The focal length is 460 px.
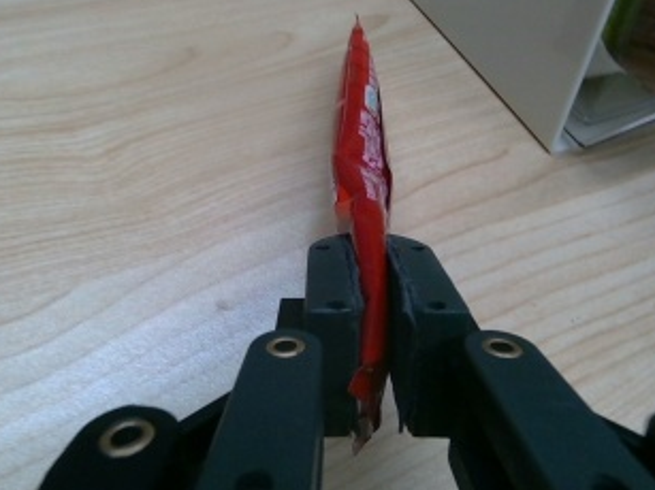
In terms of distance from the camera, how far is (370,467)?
0.110 m

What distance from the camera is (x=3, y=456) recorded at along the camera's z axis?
0.329ft

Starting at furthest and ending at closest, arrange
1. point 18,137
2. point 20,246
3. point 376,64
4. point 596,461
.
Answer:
point 376,64, point 18,137, point 20,246, point 596,461

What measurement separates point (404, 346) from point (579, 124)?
0.143 m

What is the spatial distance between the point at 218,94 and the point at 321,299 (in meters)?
0.125

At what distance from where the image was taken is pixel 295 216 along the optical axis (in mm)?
149

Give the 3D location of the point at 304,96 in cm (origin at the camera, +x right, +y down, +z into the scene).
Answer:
(-0.9, -5.8, 18.2)

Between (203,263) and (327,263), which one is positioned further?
(203,263)

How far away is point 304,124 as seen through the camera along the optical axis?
0.570 ft

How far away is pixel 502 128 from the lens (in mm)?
187

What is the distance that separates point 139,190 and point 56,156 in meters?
0.031

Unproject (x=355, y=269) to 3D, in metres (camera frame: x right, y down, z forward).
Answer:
(0.005, 0.005, 0.092)

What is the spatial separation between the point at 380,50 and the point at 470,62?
1.58 inches

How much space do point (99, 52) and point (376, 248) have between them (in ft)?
0.497

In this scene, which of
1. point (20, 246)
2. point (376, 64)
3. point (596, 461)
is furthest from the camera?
point (376, 64)

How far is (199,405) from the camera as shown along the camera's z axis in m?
0.113

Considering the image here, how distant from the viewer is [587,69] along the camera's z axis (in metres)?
0.158

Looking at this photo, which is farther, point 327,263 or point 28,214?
point 28,214

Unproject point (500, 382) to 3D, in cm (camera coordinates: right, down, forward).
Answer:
(2.3, 1.8, 6.1)

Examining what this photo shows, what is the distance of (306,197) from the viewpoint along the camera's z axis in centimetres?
15.4

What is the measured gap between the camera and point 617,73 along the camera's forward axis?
6.47 inches

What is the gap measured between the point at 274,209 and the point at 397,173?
1.87 inches

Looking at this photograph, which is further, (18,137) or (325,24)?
(325,24)
